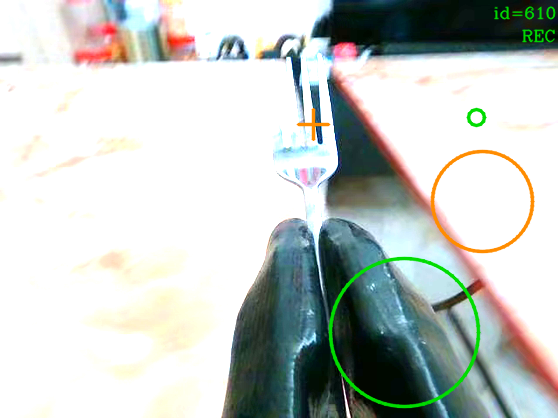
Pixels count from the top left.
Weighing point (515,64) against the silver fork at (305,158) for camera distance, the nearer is the silver fork at (305,158).
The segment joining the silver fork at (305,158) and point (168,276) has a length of 16 centimeters.
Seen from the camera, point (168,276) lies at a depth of 25 centimeters.
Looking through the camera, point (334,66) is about 76 centimeters away.
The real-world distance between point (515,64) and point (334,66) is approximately 46 centimeters.
